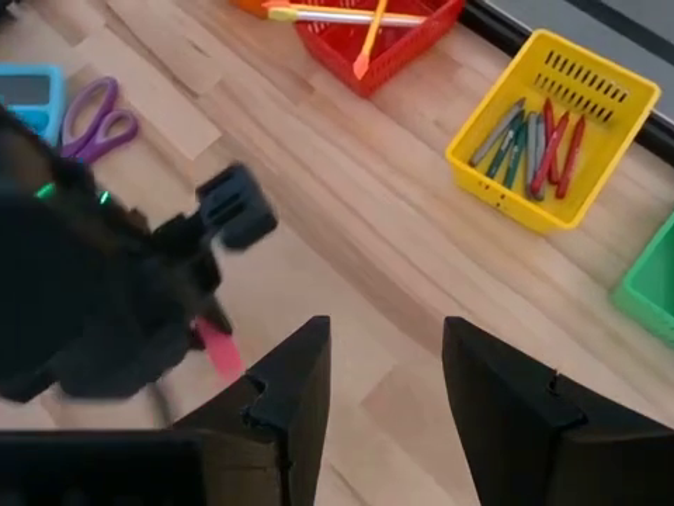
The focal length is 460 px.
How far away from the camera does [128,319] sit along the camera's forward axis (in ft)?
0.619

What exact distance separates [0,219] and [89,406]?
11.84 inches

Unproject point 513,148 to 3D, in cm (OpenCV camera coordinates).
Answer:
(16.0, -9.5, 41.0)

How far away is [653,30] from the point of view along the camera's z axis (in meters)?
1.422

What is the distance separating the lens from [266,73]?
467 mm

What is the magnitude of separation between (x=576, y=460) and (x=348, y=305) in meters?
0.329

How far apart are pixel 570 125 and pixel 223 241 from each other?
1.129ft

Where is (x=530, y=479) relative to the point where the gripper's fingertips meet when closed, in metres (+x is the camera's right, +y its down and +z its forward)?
(0.015, 0.015, -0.042)

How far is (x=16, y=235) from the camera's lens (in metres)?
0.133

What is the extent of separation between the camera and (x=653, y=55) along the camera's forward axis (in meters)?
1.394

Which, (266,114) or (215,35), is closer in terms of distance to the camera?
(266,114)

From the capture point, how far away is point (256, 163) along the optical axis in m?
0.435

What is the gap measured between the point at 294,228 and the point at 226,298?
85 mm

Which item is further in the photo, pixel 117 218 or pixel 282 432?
pixel 117 218

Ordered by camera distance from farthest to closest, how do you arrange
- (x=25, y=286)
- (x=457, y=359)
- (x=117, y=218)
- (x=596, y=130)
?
1. (x=596, y=130)
2. (x=117, y=218)
3. (x=25, y=286)
4. (x=457, y=359)

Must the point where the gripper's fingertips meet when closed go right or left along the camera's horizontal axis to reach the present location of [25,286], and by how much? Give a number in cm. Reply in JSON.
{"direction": "left", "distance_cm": 10.9}

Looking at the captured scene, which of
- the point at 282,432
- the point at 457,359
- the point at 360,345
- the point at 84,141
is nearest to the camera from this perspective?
the point at 282,432

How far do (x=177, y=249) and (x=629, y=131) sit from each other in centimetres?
34.7

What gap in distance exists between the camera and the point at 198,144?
44.7 cm

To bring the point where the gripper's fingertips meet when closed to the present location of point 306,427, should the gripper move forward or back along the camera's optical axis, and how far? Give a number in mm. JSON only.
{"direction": "back", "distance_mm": 36}

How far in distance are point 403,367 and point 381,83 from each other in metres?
0.268

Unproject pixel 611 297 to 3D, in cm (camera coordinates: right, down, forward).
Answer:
(22.1, 3.6, 35.8)

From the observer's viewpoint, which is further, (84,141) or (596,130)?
(84,141)

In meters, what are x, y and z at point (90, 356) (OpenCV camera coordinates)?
(-0.102, 0.043, 0.190)

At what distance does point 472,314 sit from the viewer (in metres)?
0.372

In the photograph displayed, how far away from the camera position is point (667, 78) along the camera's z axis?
1366 millimetres

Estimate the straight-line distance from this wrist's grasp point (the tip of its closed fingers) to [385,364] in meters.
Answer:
0.267
